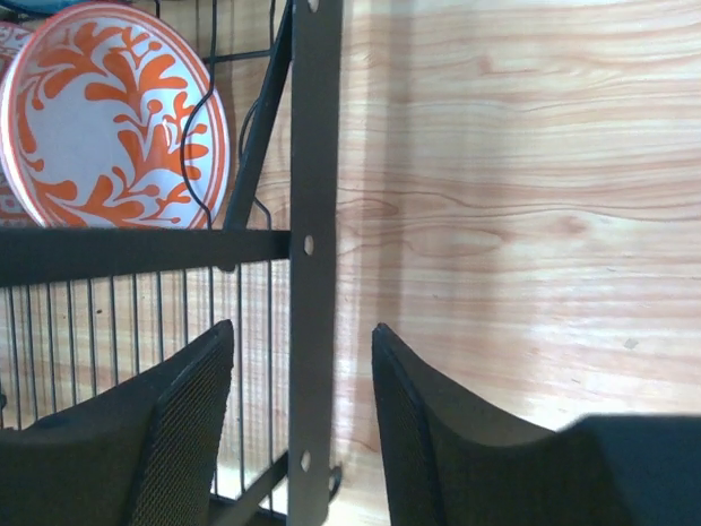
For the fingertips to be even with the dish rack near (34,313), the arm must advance 4.7 inches.
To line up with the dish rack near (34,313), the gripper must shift left.
